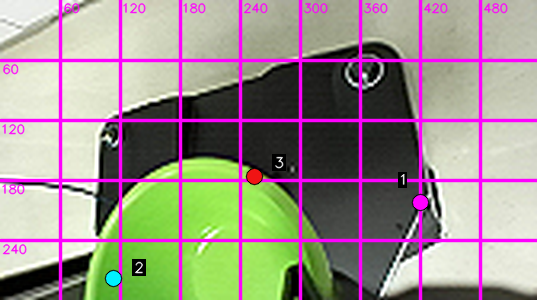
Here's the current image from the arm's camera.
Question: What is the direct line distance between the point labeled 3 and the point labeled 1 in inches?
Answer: about 12.5 in

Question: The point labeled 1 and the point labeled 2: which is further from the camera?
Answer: the point labeled 1

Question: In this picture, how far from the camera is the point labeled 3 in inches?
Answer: about 6.2 in

